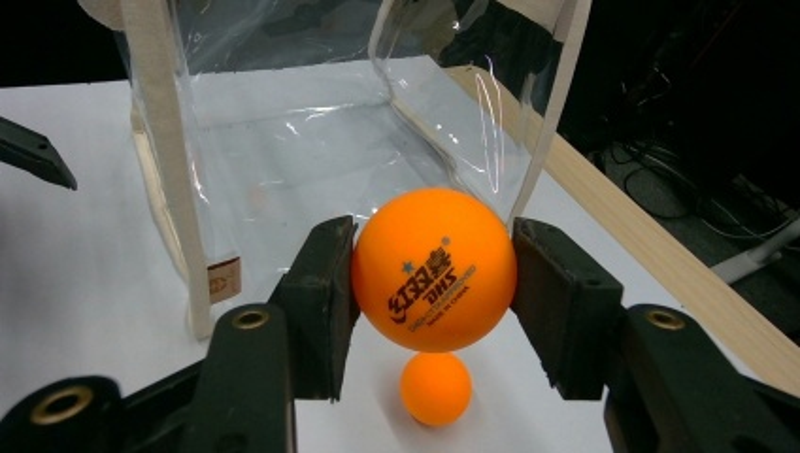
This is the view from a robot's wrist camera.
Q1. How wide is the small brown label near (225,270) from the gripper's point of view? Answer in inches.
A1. 0.6 in.

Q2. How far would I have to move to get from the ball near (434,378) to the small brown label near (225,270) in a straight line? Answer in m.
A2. 0.122 m.

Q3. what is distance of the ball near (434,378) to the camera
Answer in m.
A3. 0.215 m.

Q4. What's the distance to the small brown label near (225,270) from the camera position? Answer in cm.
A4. 20.9 cm.

